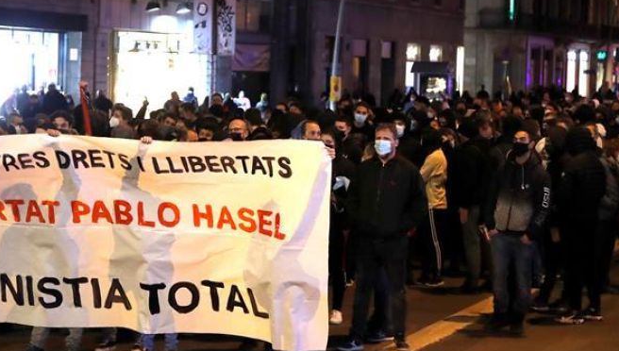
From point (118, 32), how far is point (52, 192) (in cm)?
2548

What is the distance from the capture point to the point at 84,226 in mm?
10276

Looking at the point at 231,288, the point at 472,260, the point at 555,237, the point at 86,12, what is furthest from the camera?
the point at 86,12

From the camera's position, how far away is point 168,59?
37.6 meters

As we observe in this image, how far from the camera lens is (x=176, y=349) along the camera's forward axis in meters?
10.3

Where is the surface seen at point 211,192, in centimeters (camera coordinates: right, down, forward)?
(-75, 13, 1018)

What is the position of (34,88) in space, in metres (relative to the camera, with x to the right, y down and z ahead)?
(-6.74, -2.14, 32.41)

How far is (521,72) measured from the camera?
6993cm

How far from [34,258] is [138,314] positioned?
94 centimetres

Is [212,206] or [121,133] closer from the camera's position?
[212,206]

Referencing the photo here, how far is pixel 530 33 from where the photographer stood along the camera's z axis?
228 feet

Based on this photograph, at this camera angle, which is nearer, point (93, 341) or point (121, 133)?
point (93, 341)

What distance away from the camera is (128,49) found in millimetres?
35904

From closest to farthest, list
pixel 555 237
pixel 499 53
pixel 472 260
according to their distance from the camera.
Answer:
pixel 472 260 < pixel 555 237 < pixel 499 53

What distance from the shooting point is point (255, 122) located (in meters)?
16.8

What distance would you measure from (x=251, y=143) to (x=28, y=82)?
76.2 ft

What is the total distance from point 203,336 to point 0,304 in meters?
2.03

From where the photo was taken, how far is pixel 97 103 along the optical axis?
92.1ft

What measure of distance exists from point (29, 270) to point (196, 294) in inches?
52.2

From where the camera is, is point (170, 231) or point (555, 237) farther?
point (555, 237)

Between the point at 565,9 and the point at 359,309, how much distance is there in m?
68.2

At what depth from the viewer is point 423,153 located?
49.0ft

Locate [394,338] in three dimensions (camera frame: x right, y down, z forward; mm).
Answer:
(711, 1357, 11211)
